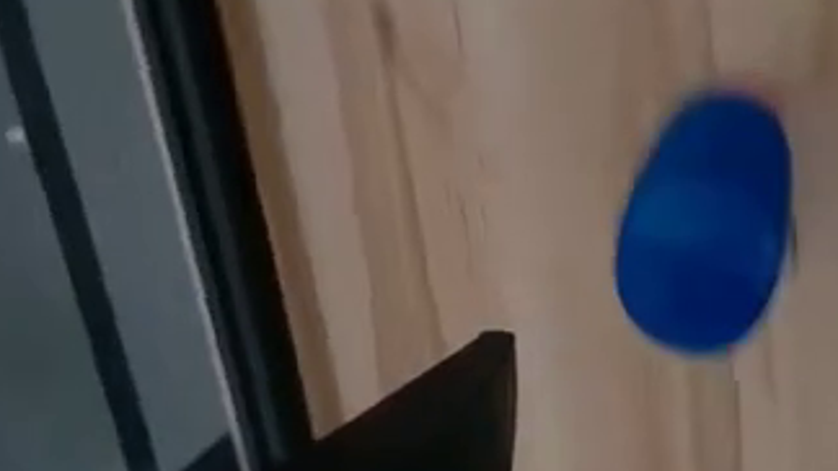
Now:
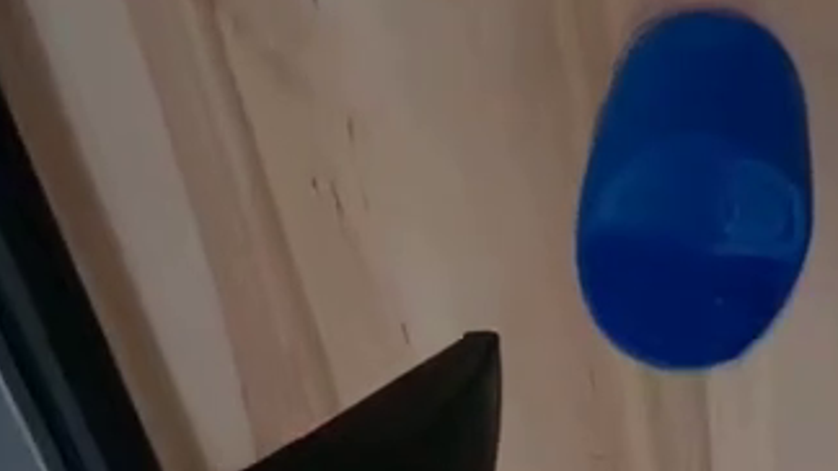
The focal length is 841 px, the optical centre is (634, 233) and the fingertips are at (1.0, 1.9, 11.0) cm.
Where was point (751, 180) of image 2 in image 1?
[750, 212]
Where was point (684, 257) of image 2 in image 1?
[694, 262]
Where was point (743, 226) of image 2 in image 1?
[741, 243]
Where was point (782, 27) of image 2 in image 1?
[808, 107]
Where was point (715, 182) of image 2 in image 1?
[724, 213]
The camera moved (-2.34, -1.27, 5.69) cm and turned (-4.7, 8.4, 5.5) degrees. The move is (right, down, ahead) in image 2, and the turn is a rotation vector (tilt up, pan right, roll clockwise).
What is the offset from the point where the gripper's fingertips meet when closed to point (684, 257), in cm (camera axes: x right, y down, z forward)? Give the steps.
Same point in image 1: (694, 262)
Lens distortion: small
Without the rotation = (694, 262) rotated by (4.7, -8.4, -5.5) degrees = (570, 193)
Disparity in x = 570 − 684 = -114 px
Pixels from centre = 570 − 634 = -64 px
Depth = (focal length × move right − pixels from centre × move ahead) ÷ disparity = (841 × (-2.34) − (-64) × 5.69) ÷ (-114) = (-1967.94 − (-364.16)) ÷ (-114) = -1603.78 ÷ (-114) = 14.1 cm
Right of the camera = (x − centre x) × depth ÷ focal length = (684 − 634) × 14.1 ÷ 841 = 0.8 cm
Down from the camera = (y − centre y) × depth ÷ focal length = (257 − 233) × 14.1 ÷ 841 = 0.4 cm
Offset = (right, down, depth) − fingertips = (0.8, 0.4, 14.1) − (1.0, 1.9, 11.0) = (-0.2, -1.5, 3.1) cm
Between the fingers? no
